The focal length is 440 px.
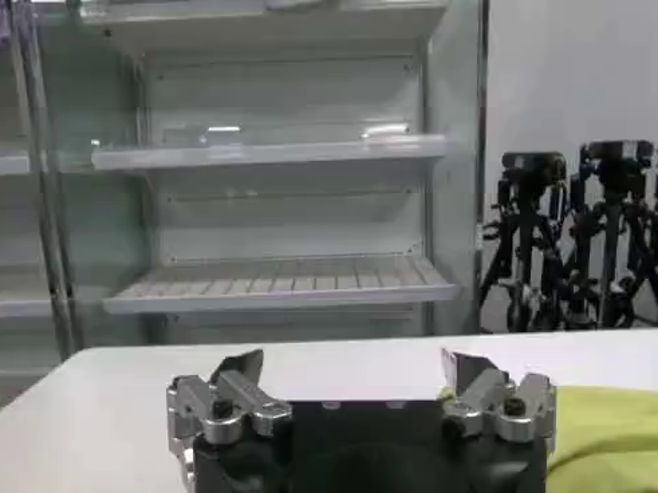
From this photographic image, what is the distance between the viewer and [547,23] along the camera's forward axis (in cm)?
159.6

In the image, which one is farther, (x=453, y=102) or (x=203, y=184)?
(x=203, y=184)

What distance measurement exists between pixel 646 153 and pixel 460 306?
0.747 meters

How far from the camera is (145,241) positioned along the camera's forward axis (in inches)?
56.84

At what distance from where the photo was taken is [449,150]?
110.0cm

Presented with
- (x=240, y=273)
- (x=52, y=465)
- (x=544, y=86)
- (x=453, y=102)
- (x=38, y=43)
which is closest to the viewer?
(x=52, y=465)

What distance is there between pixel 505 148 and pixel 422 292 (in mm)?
848

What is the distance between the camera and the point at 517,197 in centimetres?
126.7

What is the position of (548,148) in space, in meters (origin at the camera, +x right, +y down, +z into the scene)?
(0.830, -0.372, 1.669)

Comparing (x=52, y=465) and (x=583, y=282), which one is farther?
(x=583, y=282)

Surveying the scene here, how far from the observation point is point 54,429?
46.8 cm

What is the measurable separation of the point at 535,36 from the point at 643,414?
1581 mm

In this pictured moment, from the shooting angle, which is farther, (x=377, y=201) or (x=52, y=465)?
(x=377, y=201)

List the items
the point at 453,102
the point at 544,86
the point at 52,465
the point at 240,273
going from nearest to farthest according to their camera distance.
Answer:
1. the point at 52,465
2. the point at 453,102
3. the point at 240,273
4. the point at 544,86

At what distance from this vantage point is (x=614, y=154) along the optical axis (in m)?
1.239

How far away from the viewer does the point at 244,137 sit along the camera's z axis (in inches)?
57.35

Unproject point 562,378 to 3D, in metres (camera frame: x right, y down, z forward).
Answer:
(0.284, 0.161, 0.534)

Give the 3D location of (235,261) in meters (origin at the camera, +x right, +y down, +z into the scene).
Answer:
(-0.308, 0.051, 1.456)

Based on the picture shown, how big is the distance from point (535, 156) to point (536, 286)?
0.353 meters

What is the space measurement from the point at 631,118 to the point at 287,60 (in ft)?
4.287

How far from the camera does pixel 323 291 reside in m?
1.122

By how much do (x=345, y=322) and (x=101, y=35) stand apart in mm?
1095

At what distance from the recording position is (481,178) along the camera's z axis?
38.69 inches
